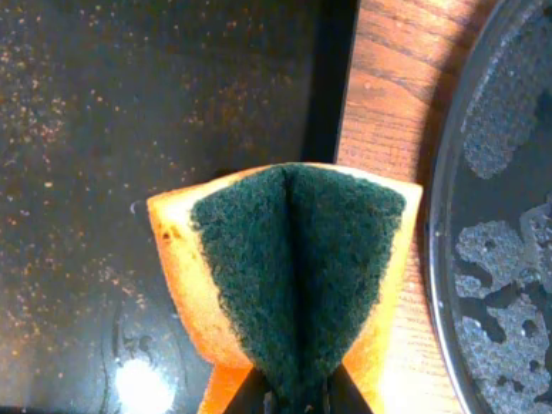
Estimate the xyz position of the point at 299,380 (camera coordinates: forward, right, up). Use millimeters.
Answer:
(84, 4, -32)

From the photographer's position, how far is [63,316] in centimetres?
20.5

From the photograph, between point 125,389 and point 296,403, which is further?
point 125,389

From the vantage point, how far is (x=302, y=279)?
0.092 metres

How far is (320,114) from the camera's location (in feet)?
0.689

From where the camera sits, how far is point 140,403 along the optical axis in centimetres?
21.0

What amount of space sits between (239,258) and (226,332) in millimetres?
14

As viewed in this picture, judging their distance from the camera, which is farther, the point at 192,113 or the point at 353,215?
the point at 192,113

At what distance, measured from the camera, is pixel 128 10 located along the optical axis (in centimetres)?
20.3

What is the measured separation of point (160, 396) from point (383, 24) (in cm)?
20.2

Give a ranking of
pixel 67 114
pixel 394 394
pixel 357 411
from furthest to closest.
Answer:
pixel 394 394 → pixel 67 114 → pixel 357 411

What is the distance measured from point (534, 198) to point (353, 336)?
0.187m

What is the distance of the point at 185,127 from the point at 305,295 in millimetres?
136

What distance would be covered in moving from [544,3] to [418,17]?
64 millimetres

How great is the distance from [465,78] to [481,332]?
0.125 meters

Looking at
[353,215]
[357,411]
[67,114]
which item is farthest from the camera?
[67,114]

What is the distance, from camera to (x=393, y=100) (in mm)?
221

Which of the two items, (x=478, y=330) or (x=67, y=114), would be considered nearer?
(x=67, y=114)

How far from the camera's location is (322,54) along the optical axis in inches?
8.38

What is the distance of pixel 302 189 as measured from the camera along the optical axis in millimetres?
98

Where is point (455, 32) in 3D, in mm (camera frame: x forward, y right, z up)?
(223, 88, 85)

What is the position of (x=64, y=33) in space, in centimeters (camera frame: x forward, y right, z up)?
(20.1, -8.9, 7.3)

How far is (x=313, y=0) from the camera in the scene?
0.696ft
